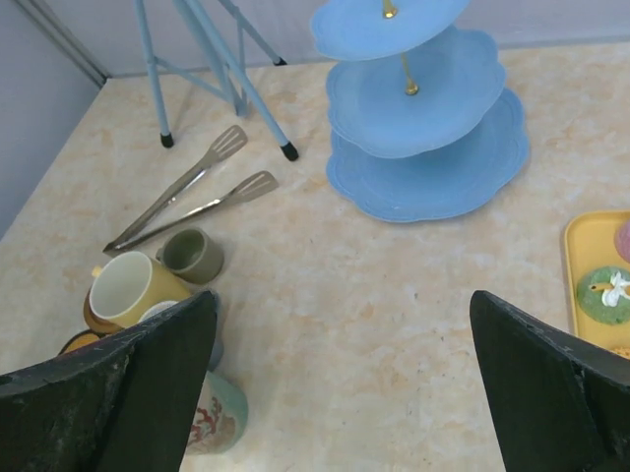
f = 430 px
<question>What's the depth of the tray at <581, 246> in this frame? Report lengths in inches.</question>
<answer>16.8 in.</answer>
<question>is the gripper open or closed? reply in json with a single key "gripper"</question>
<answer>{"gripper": "open"}</answer>
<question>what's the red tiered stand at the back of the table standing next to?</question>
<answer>the tiered stand is actually blue, and it's next to some light blue metal legs.</answer>
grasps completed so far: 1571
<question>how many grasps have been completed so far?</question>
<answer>1571 grasps</answer>
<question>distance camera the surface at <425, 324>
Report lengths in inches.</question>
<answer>17.7 in.</answer>
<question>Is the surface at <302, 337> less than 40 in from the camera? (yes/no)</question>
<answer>Yes.</answer>
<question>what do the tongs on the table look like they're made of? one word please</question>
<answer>metal</answer>
